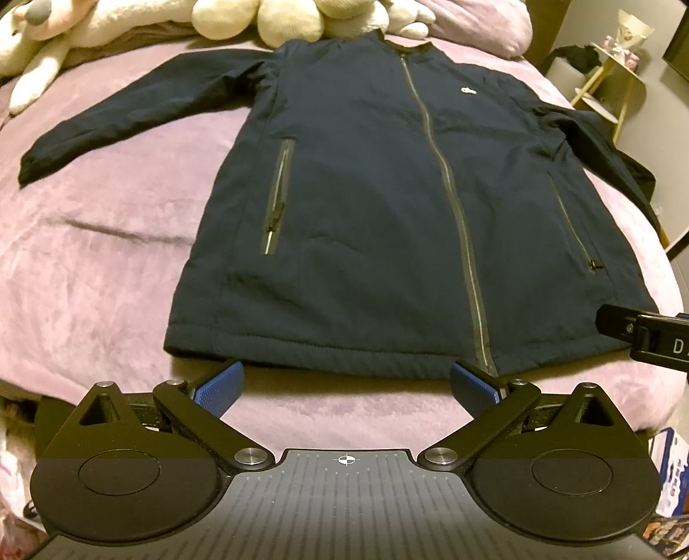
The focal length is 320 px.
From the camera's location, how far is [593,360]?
0.821ft

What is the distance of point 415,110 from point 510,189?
0.18 metres

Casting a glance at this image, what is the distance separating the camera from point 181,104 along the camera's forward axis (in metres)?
0.37

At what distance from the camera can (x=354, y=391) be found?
236 mm

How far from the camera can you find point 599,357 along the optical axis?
0.828 ft

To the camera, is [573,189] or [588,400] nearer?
[588,400]

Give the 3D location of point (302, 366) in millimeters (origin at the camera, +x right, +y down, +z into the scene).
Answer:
(-31, 54, 220)

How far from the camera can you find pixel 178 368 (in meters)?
0.23

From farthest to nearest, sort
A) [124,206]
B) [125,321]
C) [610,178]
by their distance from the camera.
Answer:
1. [610,178]
2. [124,206]
3. [125,321]

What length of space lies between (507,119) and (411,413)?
1.580 feet

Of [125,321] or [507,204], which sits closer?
[125,321]

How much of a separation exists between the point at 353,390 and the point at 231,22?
770 millimetres

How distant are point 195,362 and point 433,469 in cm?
22.4

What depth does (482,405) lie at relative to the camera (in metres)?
0.10

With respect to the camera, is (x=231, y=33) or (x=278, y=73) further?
(x=231, y=33)

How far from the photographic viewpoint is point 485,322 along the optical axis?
253 mm

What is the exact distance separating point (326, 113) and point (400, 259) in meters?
0.23

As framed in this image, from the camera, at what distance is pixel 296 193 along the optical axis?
29.1cm

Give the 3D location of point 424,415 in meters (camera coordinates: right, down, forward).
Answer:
(0.061, 0.098, 0.231)

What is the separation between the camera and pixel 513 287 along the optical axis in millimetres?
266

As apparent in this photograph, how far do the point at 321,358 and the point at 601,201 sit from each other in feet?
1.48

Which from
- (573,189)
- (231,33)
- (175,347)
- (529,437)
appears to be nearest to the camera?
(529,437)

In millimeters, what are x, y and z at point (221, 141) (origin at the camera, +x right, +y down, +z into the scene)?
(-158, -187, 358)
